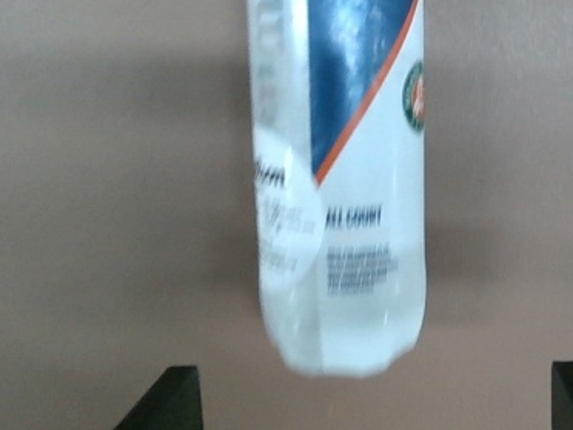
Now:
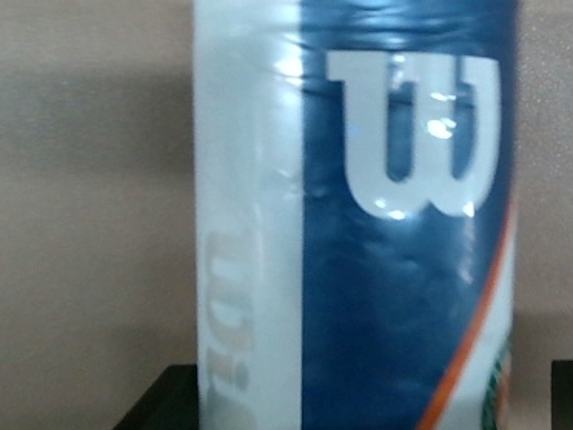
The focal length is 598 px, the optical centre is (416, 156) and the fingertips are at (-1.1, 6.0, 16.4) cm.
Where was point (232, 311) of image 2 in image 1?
[271, 39]
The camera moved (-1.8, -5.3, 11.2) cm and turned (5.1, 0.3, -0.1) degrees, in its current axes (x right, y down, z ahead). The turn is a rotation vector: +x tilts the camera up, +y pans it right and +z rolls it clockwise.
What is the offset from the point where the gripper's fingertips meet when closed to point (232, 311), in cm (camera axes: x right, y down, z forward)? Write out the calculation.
In image 1: (271, 39)
Lens distortion: small
Without the rotation = (271, 39) rotated by (-5.1, -0.3, 0.1) degrees = (270, 93)
Parallax in y = 93 - 311 = -218 px
Pixels from centre = 93 - 156 = -63 px
Depth = (focal length * move down - pixels from centre * move ahead) / parallax = (598 * (-5.3) - (-63) * 11.2) / (-218) = (-3169.4 - (-705.6)) / (-218) = -2463.8 / (-218) = 11.3 cm
Right of the camera = (x - centre x) * depth / focal length = (232 - 416) * 11.3 / 598 = -3.5 cm
Down from the camera = (y - centre y) * depth / focal length = (311 - 156) * 11.3 / 598 = 2.9 cm
Offset = (right, down, depth) - fingertips = (-3.5, 2.9, 11.3) - (-1.1, 6.0, 16.4) = (-2.4, -3.1, -5.1) cm
Between the fingers? no
